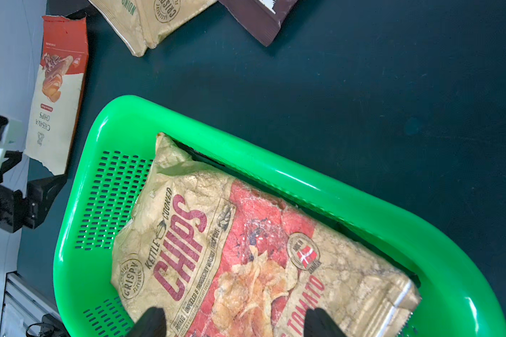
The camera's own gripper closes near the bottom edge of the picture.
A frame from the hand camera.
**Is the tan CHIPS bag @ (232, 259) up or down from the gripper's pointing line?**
For pointing at the tan CHIPS bag @ (232, 259), the required vertical shift in the gripper frame is down.

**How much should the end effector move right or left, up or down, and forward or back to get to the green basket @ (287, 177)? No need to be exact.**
Roughly 4 centimeters to the right, 2 centimeters up and 9 centimeters forward.

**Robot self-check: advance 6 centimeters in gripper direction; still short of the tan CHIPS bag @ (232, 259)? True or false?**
True.

